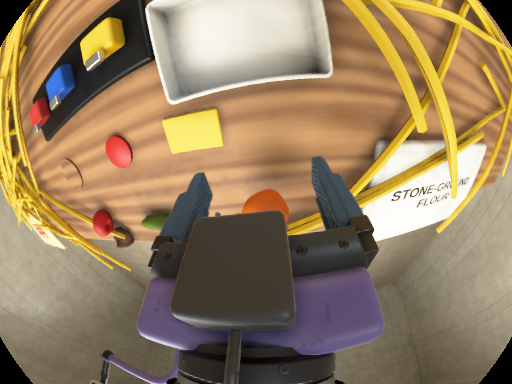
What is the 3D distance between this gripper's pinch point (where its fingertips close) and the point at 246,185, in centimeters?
16.1

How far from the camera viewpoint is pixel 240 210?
357 millimetres

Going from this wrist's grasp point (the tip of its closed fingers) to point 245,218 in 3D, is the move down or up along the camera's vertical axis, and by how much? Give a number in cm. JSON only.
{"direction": "down", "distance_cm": 2.2}

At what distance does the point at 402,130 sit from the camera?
20.4 cm

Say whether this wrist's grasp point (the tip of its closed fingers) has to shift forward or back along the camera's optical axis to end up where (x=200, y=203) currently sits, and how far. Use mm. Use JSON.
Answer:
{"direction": "back", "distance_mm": 20}

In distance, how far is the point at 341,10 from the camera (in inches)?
5.10

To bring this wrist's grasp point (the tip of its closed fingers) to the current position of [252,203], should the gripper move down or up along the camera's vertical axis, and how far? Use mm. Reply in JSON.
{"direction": "down", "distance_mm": 29}

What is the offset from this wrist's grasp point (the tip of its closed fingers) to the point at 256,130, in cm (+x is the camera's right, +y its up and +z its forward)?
(-0.2, 7.9, 9.7)

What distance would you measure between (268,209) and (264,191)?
1.21 inches

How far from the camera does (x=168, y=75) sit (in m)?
0.169

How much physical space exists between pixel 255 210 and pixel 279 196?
0.150 ft

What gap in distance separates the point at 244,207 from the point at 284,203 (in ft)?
0.188

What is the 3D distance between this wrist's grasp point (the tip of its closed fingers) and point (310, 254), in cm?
10.3

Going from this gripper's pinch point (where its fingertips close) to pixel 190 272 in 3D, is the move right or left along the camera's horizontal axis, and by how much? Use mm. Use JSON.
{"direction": "left", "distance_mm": 20}

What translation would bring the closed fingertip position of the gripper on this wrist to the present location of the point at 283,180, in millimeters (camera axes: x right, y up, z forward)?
(46, 7, 152)

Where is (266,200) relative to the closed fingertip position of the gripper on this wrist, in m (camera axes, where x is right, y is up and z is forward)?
(0.011, -0.025, 0.078)

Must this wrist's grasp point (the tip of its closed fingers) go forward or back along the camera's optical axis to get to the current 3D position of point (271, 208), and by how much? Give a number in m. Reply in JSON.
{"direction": "forward", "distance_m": 0.074}

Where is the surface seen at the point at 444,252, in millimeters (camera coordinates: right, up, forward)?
(3335, -1070, 1711)

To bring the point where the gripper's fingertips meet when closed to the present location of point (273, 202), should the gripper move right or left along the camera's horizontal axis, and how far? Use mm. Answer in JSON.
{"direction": "right", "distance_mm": 21}

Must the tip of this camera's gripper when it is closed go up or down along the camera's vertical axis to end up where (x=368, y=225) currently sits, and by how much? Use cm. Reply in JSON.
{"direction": "down", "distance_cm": 3.0}
